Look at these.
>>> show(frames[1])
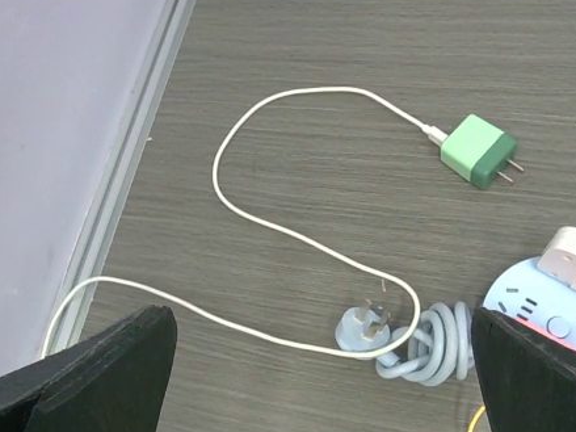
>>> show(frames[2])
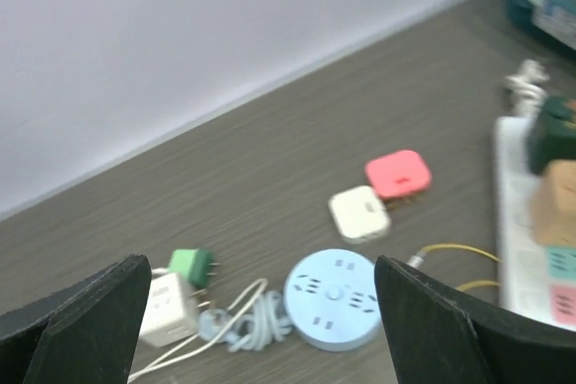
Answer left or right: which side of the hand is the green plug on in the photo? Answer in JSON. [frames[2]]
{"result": "left"}
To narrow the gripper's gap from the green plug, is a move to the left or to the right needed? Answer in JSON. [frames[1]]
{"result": "right"}
